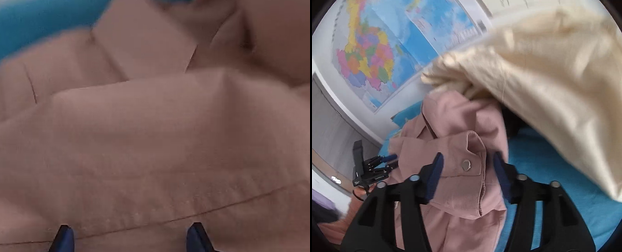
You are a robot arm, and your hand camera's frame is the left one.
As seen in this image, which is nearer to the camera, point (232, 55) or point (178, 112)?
point (178, 112)

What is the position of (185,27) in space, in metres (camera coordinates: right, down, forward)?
(0.024, -0.074, 0.201)

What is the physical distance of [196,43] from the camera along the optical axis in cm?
18.8

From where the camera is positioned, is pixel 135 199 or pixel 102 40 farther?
pixel 102 40

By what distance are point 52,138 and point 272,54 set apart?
6.46 inches

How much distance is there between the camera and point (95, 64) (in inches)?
6.86

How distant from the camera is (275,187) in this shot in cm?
10.0

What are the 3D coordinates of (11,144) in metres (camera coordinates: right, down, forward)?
(-0.057, 0.006, 0.102)

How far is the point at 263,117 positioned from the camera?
0.356 feet

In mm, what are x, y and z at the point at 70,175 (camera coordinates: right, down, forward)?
(-33, 19, 103)

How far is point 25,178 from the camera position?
10.0 cm

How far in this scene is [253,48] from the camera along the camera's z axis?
0.199m

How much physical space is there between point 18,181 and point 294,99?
4.93 inches

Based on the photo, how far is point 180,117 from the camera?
4.36 inches

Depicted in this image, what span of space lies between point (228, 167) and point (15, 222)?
0.088 meters

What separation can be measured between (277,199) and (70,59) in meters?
0.146

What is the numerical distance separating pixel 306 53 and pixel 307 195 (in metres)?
0.120

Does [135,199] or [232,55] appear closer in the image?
[135,199]

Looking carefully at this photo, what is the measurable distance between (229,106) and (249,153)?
2.1 centimetres

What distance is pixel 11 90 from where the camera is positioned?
149mm

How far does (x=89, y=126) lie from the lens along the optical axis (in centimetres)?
10.3
